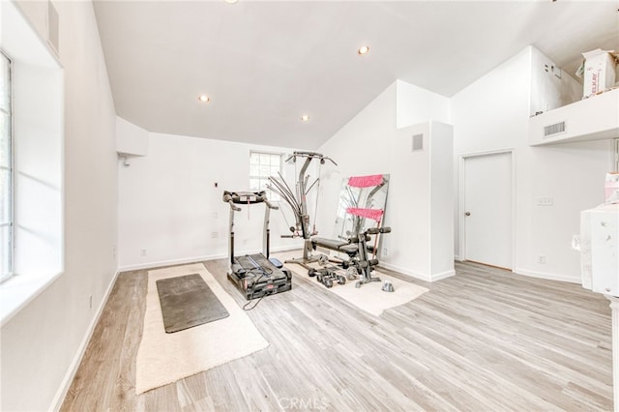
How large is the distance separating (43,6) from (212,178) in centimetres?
378

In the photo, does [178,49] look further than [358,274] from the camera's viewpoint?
No

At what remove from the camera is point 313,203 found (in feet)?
20.8

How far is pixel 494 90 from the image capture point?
4.25 m

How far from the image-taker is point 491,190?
4.39 m

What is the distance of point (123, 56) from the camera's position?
2.96m

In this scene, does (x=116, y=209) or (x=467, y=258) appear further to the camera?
(x=467, y=258)

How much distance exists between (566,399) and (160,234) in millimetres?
5490

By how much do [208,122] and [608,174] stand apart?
4.90 m

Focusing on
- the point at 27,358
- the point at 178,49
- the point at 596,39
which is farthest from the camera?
the point at 596,39

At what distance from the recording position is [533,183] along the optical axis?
3.86 m

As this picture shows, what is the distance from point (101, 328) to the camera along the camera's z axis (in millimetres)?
2324

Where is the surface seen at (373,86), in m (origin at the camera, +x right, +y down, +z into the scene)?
(1.16, -2.16, 4.21)

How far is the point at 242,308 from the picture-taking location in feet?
9.18

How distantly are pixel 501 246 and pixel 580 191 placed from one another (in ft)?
4.40

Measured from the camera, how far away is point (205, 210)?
4930 mm

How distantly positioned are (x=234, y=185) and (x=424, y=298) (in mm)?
4215

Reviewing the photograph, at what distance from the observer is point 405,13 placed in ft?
9.68

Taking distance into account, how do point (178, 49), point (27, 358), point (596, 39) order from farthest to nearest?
1. point (596, 39)
2. point (178, 49)
3. point (27, 358)

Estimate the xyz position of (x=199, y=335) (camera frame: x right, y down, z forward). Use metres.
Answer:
(-1.05, 1.23, 2.22)

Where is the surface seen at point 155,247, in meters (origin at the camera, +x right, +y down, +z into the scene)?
(-2.95, 0.78, 4.45)

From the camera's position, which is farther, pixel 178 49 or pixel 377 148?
pixel 377 148

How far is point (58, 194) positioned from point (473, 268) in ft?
18.2
